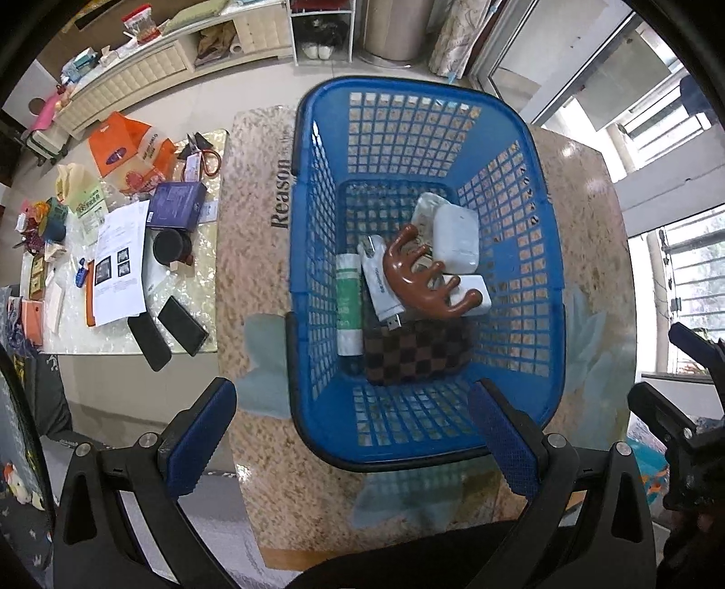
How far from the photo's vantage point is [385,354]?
0.24 meters

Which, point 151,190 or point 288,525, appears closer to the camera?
point 288,525

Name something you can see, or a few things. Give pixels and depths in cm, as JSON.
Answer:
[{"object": "brown claw-shaped massager", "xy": [421, 281], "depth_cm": 22.8}, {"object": "blue plastic basket", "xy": [538, 253], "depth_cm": 17.0}, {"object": "speckled stone table", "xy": [254, 253], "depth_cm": 27.2}, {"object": "green tube", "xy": [347, 308], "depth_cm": 24.8}, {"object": "brown checkered pouch", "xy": [417, 351], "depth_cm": 24.5}, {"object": "white tube", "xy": [380, 290], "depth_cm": 24.4}]

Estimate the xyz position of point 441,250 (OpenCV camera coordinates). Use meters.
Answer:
(0.073, -0.045, 0.233)

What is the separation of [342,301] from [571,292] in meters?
0.30

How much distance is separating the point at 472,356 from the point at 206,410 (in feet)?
0.79

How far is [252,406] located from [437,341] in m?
0.20

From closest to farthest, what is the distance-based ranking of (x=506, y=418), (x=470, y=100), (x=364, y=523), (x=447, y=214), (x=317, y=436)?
(x=506, y=418), (x=317, y=436), (x=470, y=100), (x=447, y=214), (x=364, y=523)

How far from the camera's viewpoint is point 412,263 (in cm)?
23.3

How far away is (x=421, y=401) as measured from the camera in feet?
0.74

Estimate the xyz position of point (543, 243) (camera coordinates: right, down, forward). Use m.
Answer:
(0.132, -0.042, 0.163)

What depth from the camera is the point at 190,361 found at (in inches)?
36.77

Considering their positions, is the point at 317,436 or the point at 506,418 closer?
the point at 506,418

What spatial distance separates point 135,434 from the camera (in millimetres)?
887

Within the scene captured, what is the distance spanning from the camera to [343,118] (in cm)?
19.0

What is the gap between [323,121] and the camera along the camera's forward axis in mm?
176

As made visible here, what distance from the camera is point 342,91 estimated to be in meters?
0.16

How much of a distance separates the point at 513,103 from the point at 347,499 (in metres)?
1.69
